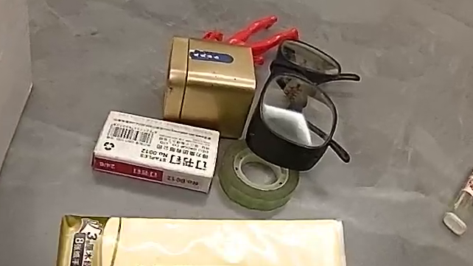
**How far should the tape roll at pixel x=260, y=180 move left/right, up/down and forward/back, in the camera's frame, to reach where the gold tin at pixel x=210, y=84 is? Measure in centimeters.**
left: 2.9, up: 5.4, back: 1.0

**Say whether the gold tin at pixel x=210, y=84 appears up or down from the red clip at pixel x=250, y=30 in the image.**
down

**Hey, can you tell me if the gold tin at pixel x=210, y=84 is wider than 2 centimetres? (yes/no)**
Yes.

